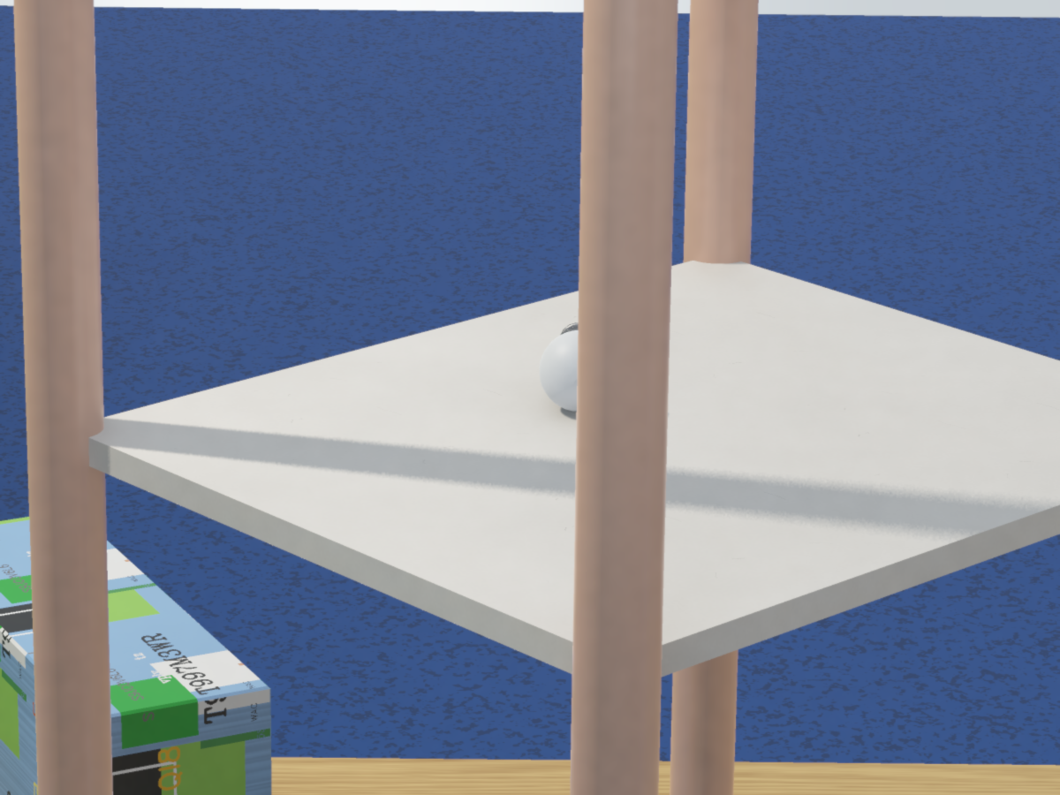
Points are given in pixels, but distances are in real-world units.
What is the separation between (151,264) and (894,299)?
830 millimetres

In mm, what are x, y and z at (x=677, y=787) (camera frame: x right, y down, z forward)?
(48, 126, 1278)

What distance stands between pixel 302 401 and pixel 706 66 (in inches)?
7.42

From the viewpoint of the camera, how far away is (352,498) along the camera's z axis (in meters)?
1.02

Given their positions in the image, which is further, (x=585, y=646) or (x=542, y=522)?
(x=542, y=522)

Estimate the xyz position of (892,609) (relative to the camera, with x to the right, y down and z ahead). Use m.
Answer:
(0.319, 0.186, 3.486)

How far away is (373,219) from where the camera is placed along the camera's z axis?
461.5 cm

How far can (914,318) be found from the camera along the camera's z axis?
116.7cm

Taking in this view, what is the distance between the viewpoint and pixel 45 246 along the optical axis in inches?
40.92

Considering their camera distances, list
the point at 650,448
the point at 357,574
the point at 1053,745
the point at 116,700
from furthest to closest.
the point at 1053,745 → the point at 116,700 → the point at 357,574 → the point at 650,448

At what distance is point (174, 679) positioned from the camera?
119.3 centimetres

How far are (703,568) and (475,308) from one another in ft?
10.91

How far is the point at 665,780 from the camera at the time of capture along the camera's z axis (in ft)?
5.39

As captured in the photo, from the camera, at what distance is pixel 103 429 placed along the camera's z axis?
1.06m

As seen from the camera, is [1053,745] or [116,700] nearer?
[116,700]

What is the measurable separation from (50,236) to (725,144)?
0.824 ft

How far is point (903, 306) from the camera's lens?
14.175 feet

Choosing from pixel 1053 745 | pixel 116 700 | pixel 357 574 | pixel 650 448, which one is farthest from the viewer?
pixel 1053 745

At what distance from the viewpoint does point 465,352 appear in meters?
1.13

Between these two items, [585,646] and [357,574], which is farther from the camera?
[357,574]

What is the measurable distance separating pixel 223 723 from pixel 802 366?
0.21m

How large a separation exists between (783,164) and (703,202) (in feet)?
12.03

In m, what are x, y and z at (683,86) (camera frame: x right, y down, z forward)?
(0.202, -0.410, 5.222)
